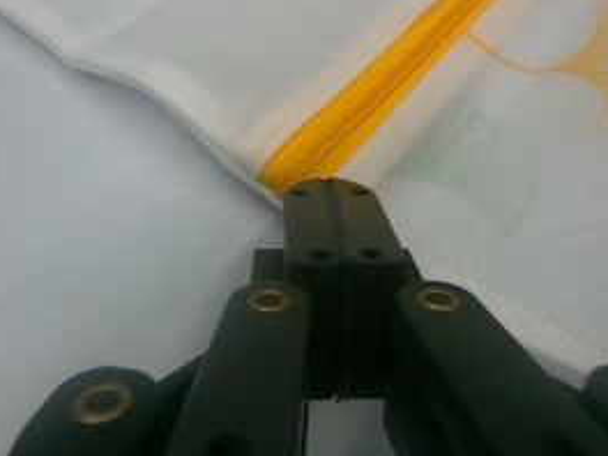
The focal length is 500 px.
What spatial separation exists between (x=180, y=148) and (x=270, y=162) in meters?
0.028

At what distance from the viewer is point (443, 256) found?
102 mm

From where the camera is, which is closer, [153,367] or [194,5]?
[153,367]

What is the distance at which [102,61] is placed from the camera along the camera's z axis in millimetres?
131

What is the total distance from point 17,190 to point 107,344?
0.047 m

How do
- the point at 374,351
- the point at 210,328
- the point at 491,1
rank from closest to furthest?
the point at 374,351
the point at 210,328
the point at 491,1

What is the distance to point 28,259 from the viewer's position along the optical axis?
0.351 feet

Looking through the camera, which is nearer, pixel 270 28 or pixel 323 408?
pixel 323 408

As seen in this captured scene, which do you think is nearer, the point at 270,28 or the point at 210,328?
the point at 210,328

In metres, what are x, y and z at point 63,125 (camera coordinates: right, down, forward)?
(-0.062, -0.026, 0.126)

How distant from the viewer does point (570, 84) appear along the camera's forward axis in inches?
5.31

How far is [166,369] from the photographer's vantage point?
3.78 inches

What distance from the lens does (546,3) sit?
0.498ft

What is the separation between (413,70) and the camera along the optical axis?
5.34 inches

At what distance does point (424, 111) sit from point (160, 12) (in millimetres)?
81

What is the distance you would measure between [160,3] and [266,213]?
0.271ft

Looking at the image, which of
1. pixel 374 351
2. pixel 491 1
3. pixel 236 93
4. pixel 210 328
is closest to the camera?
pixel 374 351

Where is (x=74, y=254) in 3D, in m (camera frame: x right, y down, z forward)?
(-0.050, 0.006, 0.108)

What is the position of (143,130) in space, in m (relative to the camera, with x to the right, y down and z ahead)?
(-0.040, -0.025, 0.125)

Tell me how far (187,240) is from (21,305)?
0.120 ft

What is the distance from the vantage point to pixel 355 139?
11.5 cm

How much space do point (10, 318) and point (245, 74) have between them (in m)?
0.081

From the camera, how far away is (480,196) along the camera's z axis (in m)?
0.109
